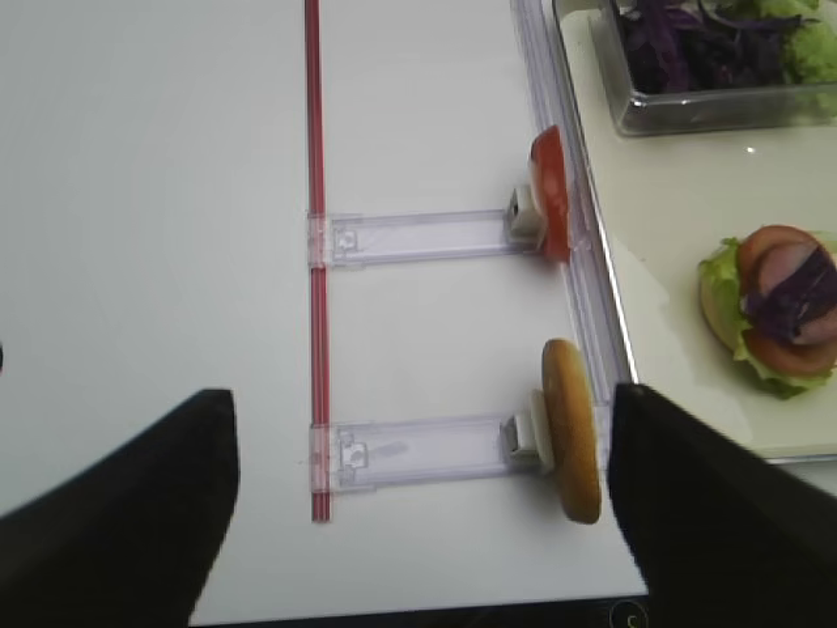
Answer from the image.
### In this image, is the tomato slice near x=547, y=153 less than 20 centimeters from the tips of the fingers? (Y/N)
N.

